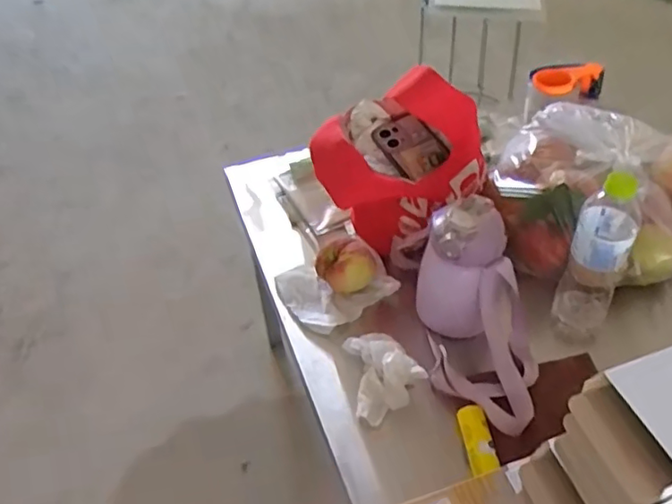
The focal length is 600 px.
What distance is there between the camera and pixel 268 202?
1.030 metres

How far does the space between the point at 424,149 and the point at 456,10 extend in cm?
107.2

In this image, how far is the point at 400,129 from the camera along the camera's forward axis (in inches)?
34.94

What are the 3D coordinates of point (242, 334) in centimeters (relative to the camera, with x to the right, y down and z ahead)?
(-22.4, 19.7, 144.5)

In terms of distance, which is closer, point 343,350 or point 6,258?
point 343,350

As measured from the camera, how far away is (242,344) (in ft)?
4.776

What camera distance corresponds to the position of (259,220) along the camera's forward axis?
0.998 metres

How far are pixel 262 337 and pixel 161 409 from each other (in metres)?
0.334

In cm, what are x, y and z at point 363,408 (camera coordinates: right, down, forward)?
(3.3, 18.2, 69.9)

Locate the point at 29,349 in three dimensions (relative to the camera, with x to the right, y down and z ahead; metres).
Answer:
(-0.789, 0.251, 1.568)

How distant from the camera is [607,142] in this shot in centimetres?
79.3

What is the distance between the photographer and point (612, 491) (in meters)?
0.457

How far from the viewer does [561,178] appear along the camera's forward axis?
0.788 metres

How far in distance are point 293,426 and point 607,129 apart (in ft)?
3.024

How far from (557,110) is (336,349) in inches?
18.83

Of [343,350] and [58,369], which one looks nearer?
[343,350]

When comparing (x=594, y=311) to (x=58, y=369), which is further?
(x=58, y=369)

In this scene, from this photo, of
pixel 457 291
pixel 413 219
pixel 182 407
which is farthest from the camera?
pixel 182 407

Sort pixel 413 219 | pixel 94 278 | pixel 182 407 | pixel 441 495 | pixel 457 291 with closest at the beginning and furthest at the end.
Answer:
pixel 441 495 < pixel 457 291 < pixel 413 219 < pixel 182 407 < pixel 94 278

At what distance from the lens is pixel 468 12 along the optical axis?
5.615 ft

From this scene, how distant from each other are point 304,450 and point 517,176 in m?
0.838

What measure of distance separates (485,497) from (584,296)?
1.083 ft

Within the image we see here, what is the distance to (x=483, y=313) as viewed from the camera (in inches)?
28.23
